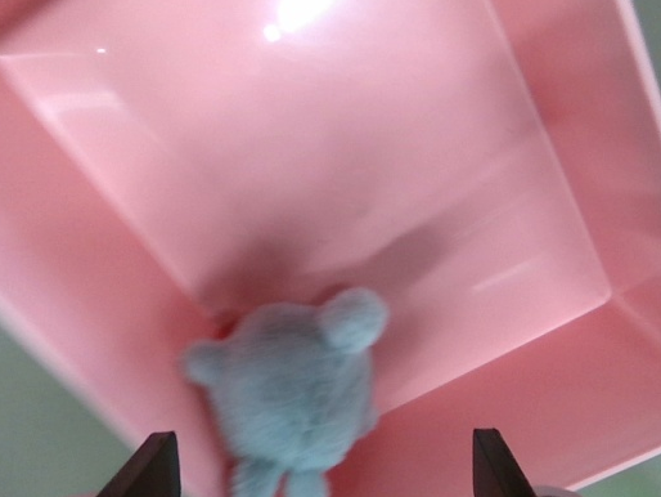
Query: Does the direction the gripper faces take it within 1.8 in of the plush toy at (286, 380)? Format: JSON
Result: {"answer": true}
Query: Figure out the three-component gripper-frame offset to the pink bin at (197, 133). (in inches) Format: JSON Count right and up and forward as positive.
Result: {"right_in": -2.9, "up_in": 4.4, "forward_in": 4.3}
